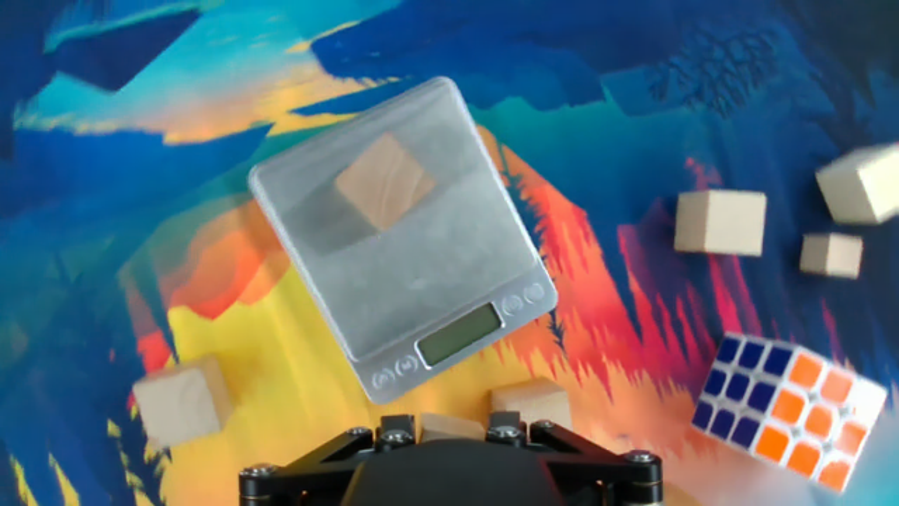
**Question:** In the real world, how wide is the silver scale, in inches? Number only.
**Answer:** 4.1

